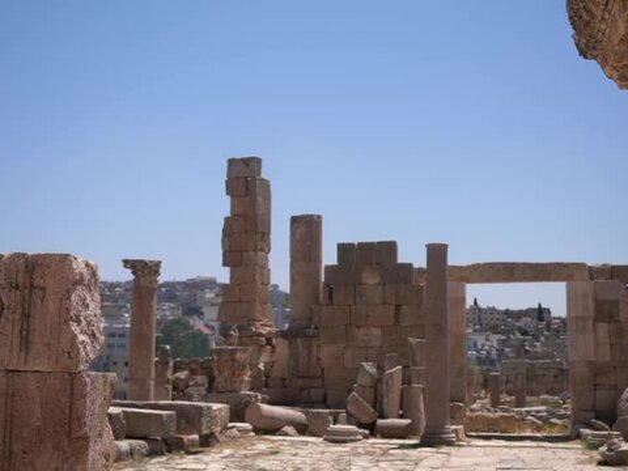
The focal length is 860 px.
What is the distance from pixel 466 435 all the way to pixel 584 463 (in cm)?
525

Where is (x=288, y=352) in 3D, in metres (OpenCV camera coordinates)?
(-0.51, 2.36, 17.36)

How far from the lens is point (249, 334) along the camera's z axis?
67.2ft

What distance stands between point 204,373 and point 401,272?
5.87 metres

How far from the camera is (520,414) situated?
869 inches

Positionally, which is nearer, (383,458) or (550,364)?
(383,458)

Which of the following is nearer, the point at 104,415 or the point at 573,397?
the point at 104,415

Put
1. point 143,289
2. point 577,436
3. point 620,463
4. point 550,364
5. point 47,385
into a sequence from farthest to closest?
point 550,364, point 143,289, point 577,436, point 620,463, point 47,385

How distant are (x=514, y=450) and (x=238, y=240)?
1051cm

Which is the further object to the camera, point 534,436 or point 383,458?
point 534,436

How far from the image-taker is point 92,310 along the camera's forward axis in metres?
6.55

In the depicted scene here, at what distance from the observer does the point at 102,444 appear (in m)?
6.51

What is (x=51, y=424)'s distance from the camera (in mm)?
6107

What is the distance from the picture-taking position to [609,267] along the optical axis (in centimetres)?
1626

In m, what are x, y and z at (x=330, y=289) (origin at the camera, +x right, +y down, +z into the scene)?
(0.33, 1.09, 17.27)

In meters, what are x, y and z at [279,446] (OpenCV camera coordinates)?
(-0.50, 3.04, 12.39)

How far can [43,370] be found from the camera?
6.16 m

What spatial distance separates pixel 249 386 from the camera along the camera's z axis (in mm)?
17278

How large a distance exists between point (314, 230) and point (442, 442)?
251 inches

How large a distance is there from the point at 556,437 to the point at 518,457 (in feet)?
12.2

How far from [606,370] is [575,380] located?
0.58 metres

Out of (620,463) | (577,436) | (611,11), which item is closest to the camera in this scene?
(611,11)

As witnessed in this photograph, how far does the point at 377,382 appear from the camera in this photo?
15.2 meters
